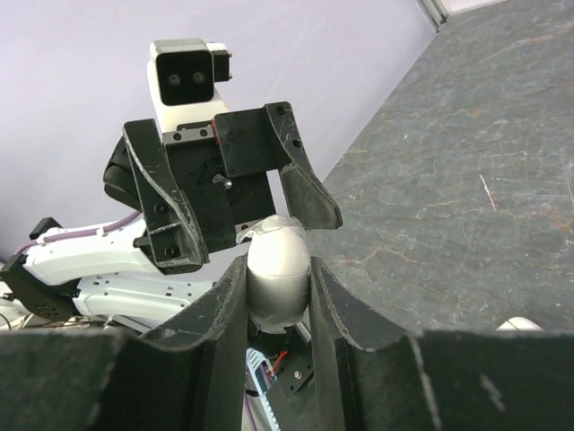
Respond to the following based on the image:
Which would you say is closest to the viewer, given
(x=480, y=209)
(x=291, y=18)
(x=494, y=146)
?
(x=480, y=209)

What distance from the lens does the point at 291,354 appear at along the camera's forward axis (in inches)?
21.46

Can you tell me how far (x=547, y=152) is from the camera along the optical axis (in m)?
0.428

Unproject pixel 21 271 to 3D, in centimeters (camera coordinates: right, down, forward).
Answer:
(-33.4, 7.0, 43.7)

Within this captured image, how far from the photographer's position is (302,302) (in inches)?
5.08

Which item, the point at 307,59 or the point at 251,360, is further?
the point at 307,59

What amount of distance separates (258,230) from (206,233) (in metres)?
0.124

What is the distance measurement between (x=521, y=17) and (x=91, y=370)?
797 millimetres

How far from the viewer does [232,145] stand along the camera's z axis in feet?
0.870

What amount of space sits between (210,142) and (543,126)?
1.437ft

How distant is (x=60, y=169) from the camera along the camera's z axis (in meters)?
0.667

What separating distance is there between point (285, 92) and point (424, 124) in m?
0.309

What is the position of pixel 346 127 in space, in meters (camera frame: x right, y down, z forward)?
(0.150, -0.217, 0.856)

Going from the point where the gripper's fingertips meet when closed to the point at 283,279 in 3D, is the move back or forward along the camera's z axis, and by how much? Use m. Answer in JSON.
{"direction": "back", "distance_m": 0.024}

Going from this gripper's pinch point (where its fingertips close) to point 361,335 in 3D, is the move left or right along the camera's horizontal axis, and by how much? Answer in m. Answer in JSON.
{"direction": "right", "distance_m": 0.018}

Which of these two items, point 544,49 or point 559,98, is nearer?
point 559,98

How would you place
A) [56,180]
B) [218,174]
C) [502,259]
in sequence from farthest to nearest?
[56,180]
[502,259]
[218,174]

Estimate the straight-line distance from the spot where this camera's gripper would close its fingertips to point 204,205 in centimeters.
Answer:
12.5

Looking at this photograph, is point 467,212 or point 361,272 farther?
point 361,272

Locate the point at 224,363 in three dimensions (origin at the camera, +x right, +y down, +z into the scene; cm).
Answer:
(-1.2, 3.0, 7.2)

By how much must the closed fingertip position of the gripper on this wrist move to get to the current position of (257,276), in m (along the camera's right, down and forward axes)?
(-0.008, 0.001, -0.024)

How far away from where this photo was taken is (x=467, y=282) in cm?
41.0

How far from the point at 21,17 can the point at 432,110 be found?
0.725m

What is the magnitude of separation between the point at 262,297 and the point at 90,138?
680 mm

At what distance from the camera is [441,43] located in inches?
29.38

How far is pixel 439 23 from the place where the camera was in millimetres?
840

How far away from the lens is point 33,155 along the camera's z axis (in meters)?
0.645
